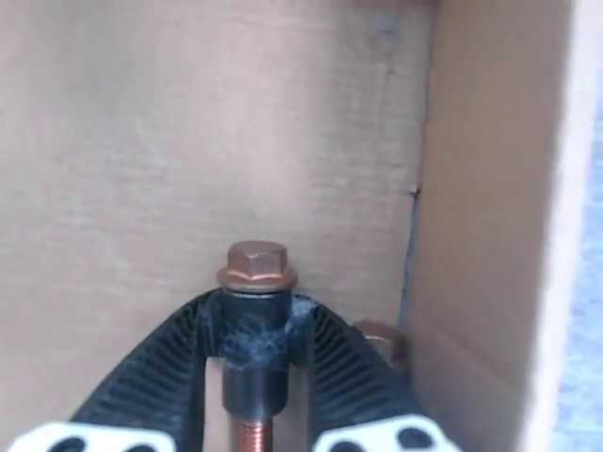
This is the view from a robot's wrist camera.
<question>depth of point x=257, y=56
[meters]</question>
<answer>Around 0.135 meters</answer>
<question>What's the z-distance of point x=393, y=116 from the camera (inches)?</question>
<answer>Around 5.3 inches</answer>
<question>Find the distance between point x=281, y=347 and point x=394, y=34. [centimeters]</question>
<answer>Around 10.1 centimeters</answer>
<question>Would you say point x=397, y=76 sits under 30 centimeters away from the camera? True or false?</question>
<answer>True</answer>
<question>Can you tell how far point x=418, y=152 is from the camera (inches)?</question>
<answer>Around 5.4 inches</answer>
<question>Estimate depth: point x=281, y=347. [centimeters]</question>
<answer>Around 11.6 centimeters</answer>
